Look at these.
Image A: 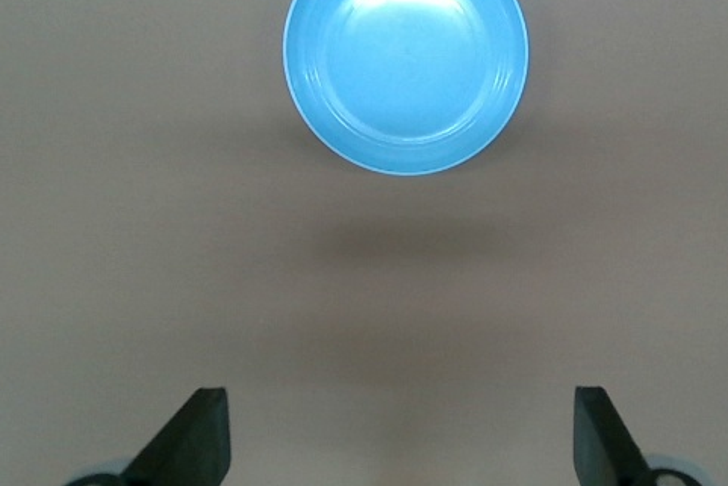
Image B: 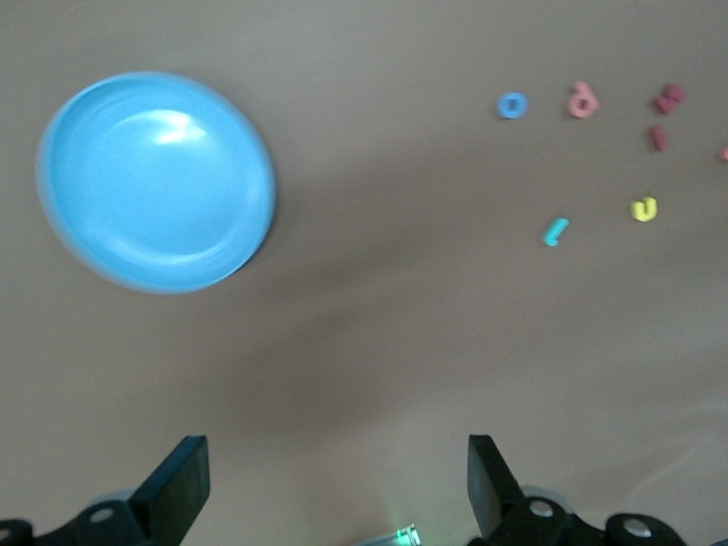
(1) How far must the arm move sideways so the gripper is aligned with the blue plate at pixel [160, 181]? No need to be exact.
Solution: Left by 19cm
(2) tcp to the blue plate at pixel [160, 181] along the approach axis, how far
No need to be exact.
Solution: 27cm
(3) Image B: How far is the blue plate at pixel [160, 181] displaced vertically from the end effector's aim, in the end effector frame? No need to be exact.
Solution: Up by 13cm
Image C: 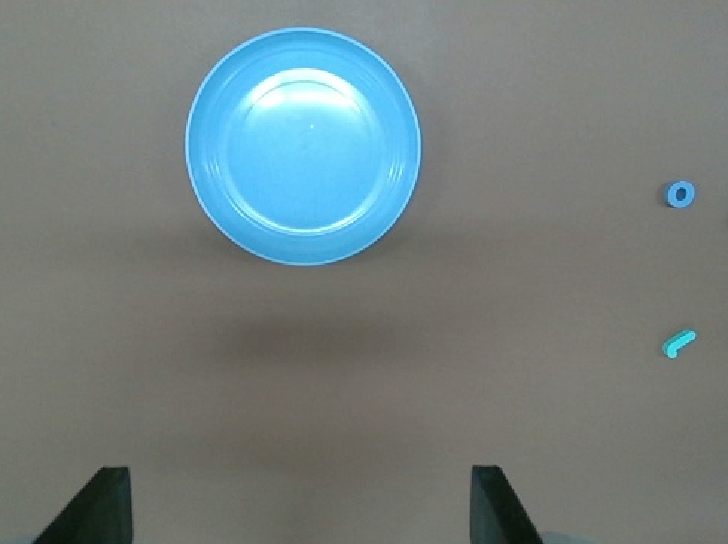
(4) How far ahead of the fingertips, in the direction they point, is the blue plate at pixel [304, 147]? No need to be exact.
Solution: 35cm
